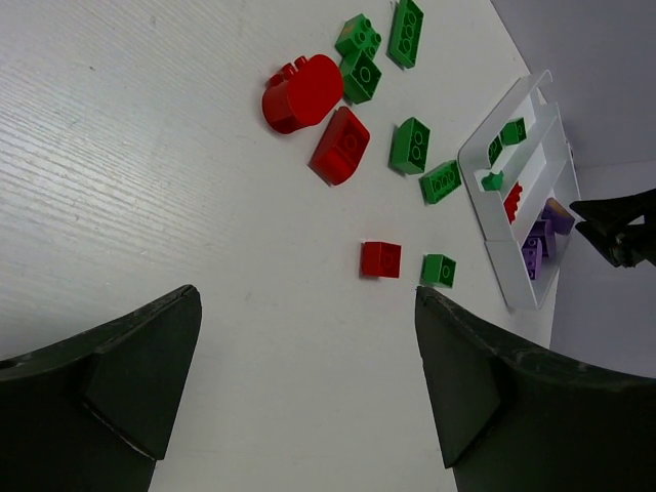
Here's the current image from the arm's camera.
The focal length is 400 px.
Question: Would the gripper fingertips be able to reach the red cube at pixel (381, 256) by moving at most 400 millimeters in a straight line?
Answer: yes

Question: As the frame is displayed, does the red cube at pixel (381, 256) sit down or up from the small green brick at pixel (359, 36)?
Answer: down

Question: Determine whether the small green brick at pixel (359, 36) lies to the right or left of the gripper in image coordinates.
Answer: right

